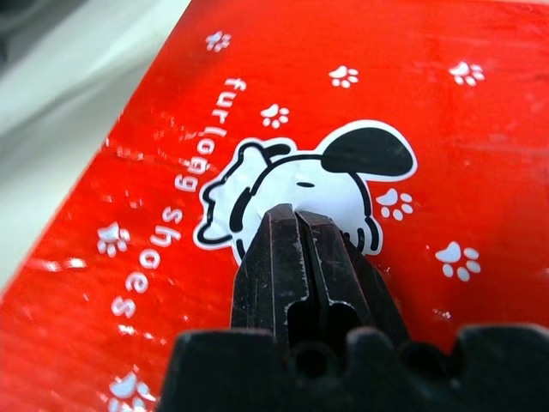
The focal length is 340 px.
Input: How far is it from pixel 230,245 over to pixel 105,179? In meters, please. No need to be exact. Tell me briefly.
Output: 0.06 m or so.
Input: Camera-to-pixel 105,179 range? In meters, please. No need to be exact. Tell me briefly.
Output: 0.13 m from the camera.
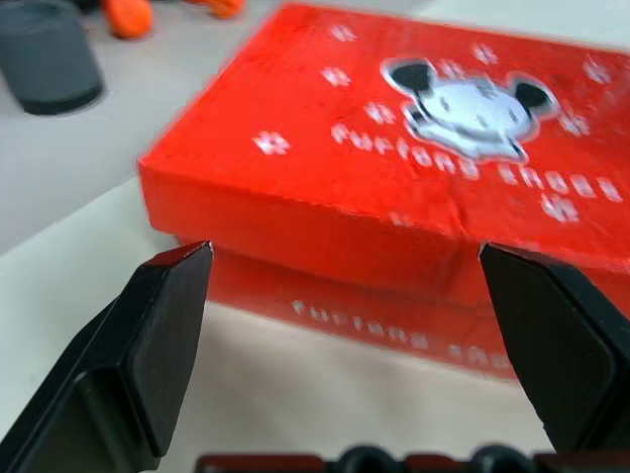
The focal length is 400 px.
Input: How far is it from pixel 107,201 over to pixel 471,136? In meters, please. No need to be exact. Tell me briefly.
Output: 0.20 m or so.
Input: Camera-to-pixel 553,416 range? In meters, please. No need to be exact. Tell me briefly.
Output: 0.07 m from the camera.
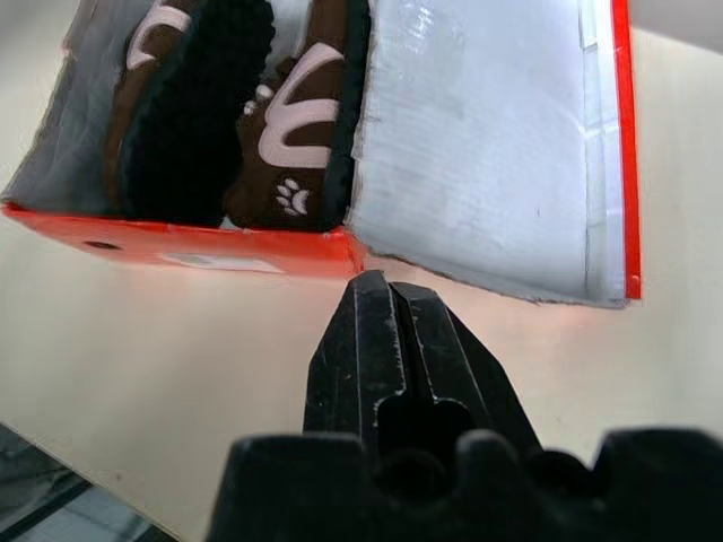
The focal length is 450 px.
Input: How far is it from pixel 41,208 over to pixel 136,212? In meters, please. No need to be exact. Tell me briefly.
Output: 0.04 m or so.
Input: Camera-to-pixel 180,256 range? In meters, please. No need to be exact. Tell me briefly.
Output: 0.22 m from the camera.
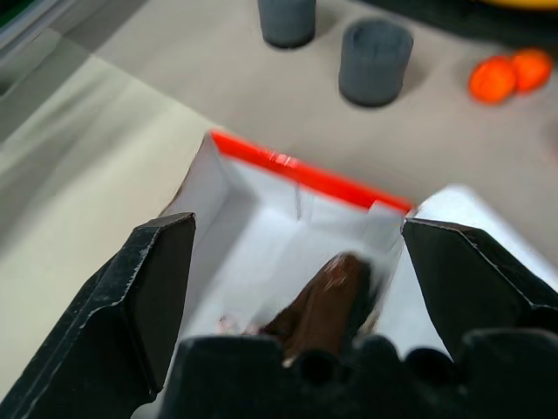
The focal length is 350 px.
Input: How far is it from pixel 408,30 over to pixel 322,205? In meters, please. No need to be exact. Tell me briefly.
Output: 0.20 m or so.
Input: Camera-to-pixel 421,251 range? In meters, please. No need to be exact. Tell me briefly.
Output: 0.09 m from the camera.
